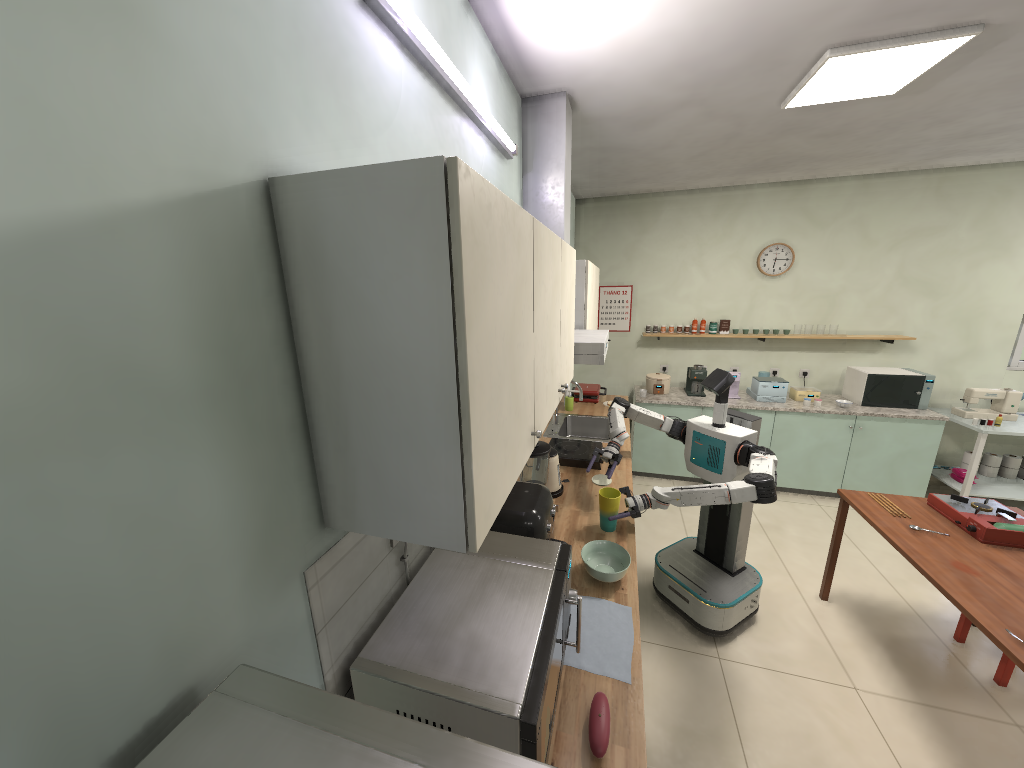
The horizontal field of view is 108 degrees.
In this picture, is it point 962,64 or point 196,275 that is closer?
point 196,275

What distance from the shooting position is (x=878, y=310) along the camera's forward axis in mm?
3430

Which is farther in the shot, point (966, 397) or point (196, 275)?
point (966, 397)

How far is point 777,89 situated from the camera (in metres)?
1.788

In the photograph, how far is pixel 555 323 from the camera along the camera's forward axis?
4.135ft

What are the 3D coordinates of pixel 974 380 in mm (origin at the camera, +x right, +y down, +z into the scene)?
(4166, -32, 3361)

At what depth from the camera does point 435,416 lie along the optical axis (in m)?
0.579

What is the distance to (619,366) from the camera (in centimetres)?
419.5

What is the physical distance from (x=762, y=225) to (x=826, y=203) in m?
0.506

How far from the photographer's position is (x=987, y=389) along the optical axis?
10.318 feet

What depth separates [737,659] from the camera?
1.982 metres

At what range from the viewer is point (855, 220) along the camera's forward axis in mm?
3320

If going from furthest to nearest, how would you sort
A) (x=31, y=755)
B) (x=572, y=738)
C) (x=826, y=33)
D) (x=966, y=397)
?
1. (x=966, y=397)
2. (x=826, y=33)
3. (x=572, y=738)
4. (x=31, y=755)

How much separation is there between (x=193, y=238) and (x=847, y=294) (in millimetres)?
4664

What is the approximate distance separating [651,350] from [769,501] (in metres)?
2.751

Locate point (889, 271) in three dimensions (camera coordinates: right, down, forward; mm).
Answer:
(3380, -1007, 3340)

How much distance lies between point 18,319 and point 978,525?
3.047 meters

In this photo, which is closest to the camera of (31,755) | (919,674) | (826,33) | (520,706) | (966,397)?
(31,755)

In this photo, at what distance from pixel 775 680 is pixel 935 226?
387.1cm

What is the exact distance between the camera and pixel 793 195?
3.398 meters

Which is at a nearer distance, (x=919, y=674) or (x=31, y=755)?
(x=31, y=755)

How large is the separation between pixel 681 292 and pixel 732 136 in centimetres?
165.8

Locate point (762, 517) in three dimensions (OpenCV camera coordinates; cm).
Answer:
(213.7, 113.9, 318.3)
